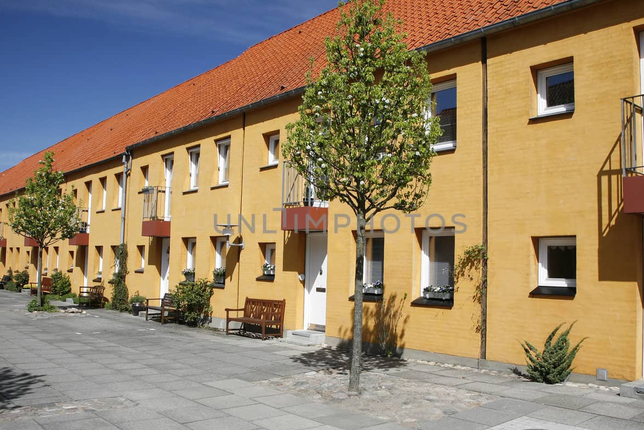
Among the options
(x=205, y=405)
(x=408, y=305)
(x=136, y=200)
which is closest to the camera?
(x=205, y=405)

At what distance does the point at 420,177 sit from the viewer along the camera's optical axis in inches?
329

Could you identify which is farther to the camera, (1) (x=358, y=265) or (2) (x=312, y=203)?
(2) (x=312, y=203)

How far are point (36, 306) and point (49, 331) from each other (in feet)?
19.9

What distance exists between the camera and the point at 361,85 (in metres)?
8.07

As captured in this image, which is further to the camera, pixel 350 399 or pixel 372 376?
pixel 372 376

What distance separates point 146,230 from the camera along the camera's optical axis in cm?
1973

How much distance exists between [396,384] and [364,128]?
387 cm

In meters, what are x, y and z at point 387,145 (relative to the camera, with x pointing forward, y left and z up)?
(8.15, -0.92, 0.97)

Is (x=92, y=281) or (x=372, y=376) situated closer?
(x=372, y=376)

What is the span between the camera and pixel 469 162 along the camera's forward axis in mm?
10416

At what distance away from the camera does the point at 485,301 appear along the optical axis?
32.4 feet

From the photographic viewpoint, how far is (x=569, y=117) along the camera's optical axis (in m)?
9.07

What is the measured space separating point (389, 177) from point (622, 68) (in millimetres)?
3911

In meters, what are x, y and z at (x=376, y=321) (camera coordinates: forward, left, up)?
(11.80, -1.11, -2.15)

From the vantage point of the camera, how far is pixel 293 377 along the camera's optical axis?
9357mm

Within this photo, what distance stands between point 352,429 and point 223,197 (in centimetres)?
1151

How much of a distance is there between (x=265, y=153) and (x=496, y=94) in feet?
23.6

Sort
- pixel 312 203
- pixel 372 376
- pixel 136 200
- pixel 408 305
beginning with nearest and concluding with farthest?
pixel 372 376 < pixel 408 305 < pixel 312 203 < pixel 136 200

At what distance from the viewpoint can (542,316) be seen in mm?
9108

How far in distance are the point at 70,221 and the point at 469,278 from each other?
16908 millimetres

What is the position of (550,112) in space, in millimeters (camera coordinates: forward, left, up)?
(9386, -3709, 1657)

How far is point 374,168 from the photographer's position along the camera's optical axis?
802 cm
